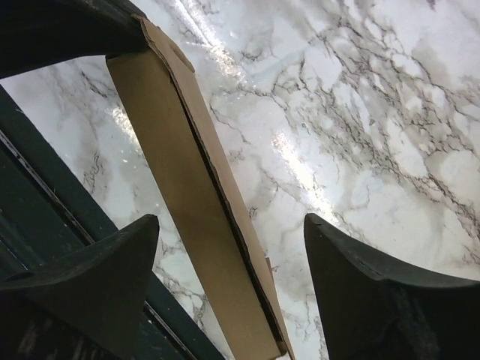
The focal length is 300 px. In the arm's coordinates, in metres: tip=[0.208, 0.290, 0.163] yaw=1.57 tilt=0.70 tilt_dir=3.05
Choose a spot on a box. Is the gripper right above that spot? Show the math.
Box: at (155, 82)
Spot straight below the gripper: (229, 214)
Gap right in the image: about -0.035 m
Gap up in the image: about 0.068 m
Image right, in the arm's axes = (cos(yaw), sin(yaw)) = (cos(1.57), sin(1.57)) = (0.001, 1.000)
Image up, in the arm's axes = (-sin(yaw), cos(yaw)) = (-1.000, 0.001)
Move = gap right * image right + gap up * image up = -0.035 * (0.001, 1.000) + 0.068 * (-1.000, 0.001) = (-0.068, -0.035) m
Target = tip + move = (0.208, 0.290) + (-0.068, -0.035) = (0.140, 0.255) m
Length of the move = sqrt((-0.068)^2 + (-0.035)^2) = 0.076 m
Lined up (within 0.02 m)? 0.076 >= 0.02, so no
